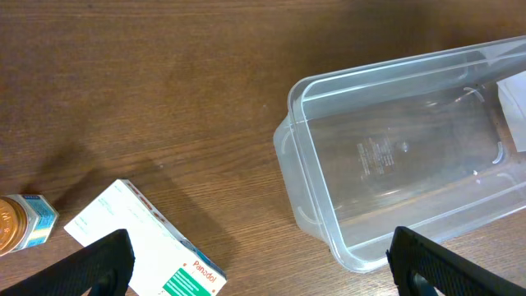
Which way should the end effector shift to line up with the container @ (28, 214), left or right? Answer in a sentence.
The lateral correction needed for the container @ (28, 214) is to the left.
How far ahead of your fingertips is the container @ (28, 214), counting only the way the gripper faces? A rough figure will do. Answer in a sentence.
For the fingertips to be even with the container @ (28, 214), the arm must advance 7 cm.
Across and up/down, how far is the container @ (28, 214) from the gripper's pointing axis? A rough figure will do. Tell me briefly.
Move the gripper 16 cm left and 5 cm down.
